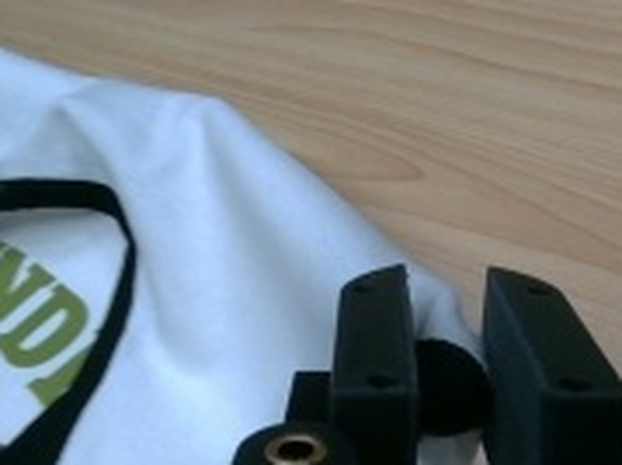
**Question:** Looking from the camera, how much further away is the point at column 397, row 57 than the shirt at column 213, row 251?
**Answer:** about 7.1 centimeters

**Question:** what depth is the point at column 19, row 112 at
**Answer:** about 25.2 centimeters

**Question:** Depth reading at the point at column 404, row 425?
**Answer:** about 7.2 centimeters

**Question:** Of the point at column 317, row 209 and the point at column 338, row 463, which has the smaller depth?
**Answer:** the point at column 338, row 463

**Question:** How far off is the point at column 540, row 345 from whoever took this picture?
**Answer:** about 8.1 centimeters

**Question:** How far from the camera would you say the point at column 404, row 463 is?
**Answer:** about 7.3 centimeters

